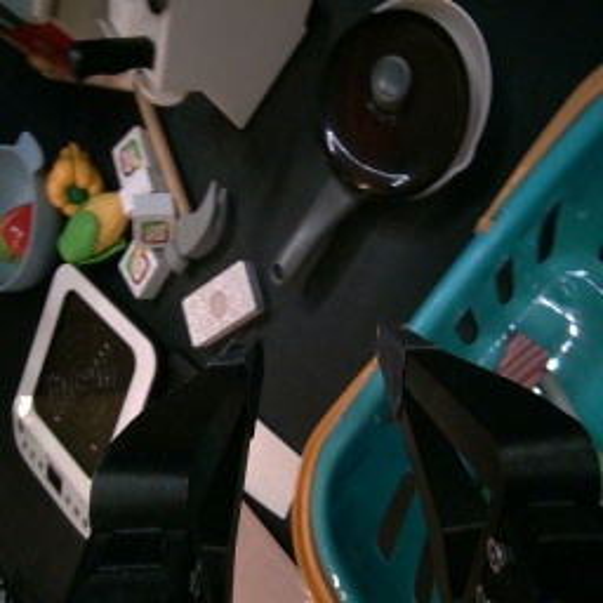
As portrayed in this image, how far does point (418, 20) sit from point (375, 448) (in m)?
0.227

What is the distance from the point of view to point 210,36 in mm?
268

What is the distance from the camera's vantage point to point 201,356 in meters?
0.361

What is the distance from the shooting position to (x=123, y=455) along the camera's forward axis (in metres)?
0.073

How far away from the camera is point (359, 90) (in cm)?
27.0

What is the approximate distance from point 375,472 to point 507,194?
0.146 m

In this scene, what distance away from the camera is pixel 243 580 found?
330 millimetres

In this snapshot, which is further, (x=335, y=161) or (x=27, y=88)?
(x=27, y=88)

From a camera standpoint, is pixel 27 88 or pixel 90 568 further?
pixel 27 88

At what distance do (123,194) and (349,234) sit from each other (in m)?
0.222

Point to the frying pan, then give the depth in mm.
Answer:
[392,95], 249 mm

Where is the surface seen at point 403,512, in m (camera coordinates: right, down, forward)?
(0.068, 0.108, 0.249)

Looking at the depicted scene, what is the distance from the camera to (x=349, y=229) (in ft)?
1.029

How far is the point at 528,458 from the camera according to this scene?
71 millimetres

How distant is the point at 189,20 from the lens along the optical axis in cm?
24.9

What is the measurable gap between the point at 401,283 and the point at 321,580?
0.179 m

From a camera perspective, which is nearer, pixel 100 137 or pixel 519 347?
pixel 519 347

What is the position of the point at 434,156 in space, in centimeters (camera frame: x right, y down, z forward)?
(9.1, -7.5, 25.7)
